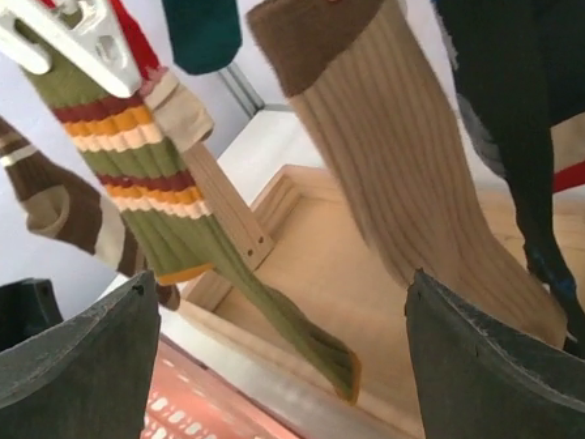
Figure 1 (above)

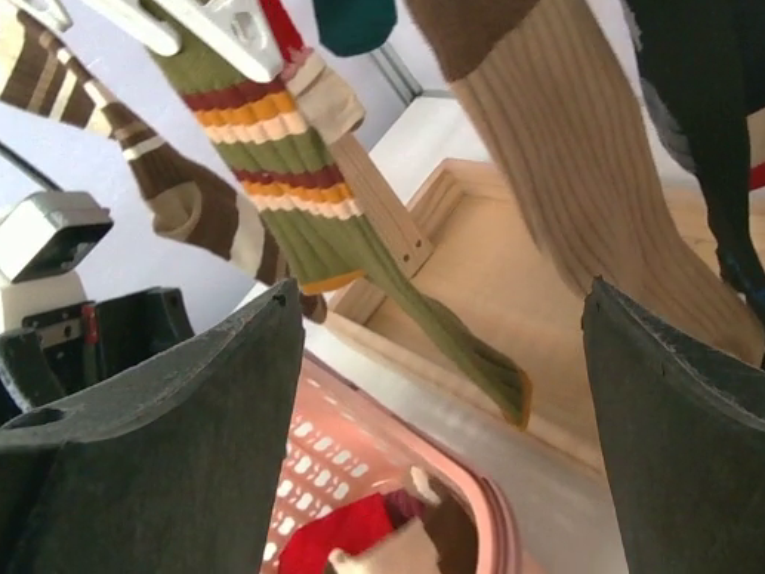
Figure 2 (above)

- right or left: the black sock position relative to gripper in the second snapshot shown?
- right
